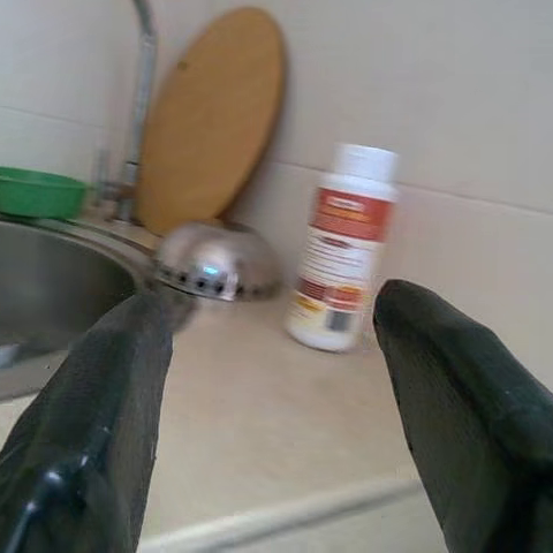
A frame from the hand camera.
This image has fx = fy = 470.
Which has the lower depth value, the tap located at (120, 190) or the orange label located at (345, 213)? That would be the orange label.
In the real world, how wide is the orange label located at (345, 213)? roughly 2.7 centimeters
